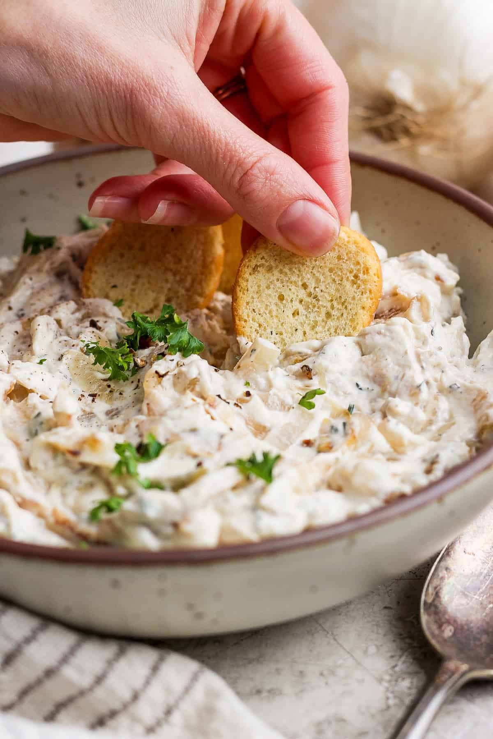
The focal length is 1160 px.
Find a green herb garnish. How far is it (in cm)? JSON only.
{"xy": [163, 332], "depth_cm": 34.3}
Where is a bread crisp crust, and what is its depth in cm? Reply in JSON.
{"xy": [307, 291], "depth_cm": 35.6}
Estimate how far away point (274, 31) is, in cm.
39.0
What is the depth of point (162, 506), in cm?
27.6
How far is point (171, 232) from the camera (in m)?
0.391
